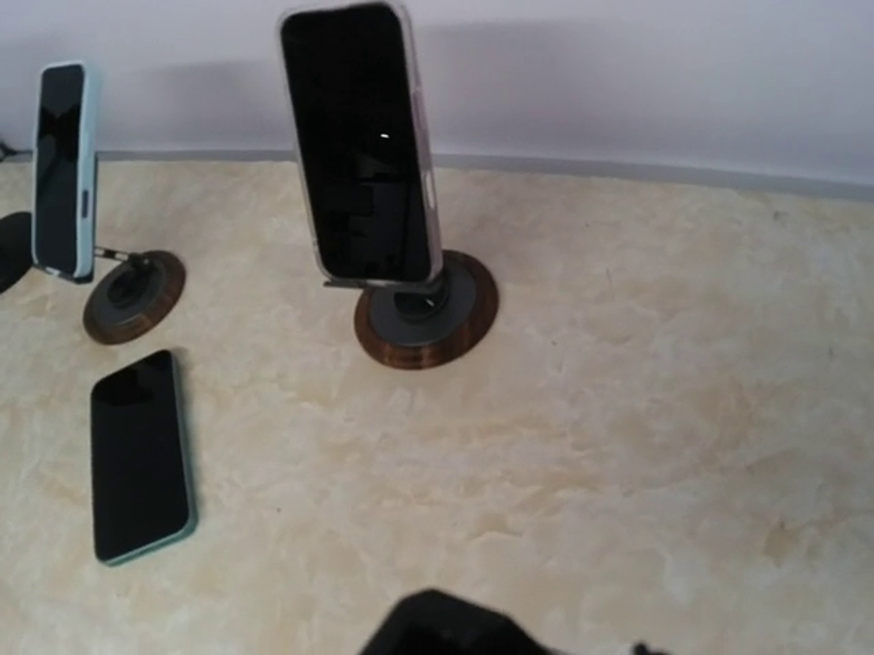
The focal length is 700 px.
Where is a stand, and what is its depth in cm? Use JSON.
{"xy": [407, 330], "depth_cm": 42.6}
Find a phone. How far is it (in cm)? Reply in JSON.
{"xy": [144, 508], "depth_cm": 39.7}
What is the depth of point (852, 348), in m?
0.346
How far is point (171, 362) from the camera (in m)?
0.463
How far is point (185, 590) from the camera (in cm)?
36.4
